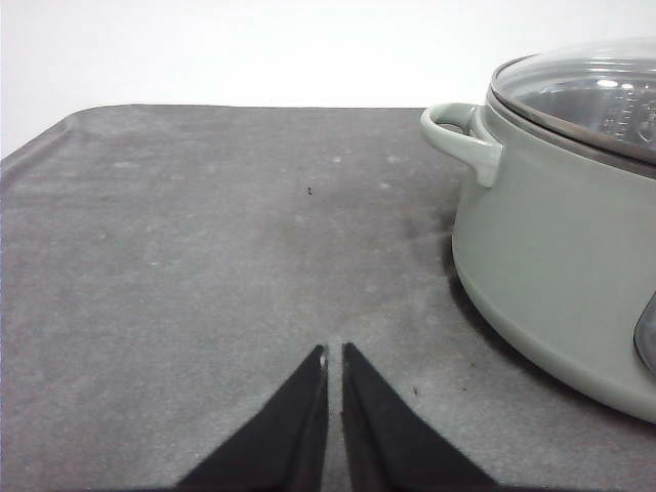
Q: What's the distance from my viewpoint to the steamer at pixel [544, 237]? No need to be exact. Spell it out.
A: Twenty-two centimetres.
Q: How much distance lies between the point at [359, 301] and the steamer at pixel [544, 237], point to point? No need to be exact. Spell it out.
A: Fourteen centimetres.
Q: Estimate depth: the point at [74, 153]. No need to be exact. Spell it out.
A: Fifty-five centimetres.
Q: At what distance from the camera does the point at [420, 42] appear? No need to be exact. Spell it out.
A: Sixty-eight centimetres.
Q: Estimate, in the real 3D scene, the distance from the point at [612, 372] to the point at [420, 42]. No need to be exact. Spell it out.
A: Fifty-eight centimetres.
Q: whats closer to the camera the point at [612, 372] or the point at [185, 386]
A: The point at [612, 372].
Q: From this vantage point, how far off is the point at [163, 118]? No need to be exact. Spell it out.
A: Sixty-seven centimetres.
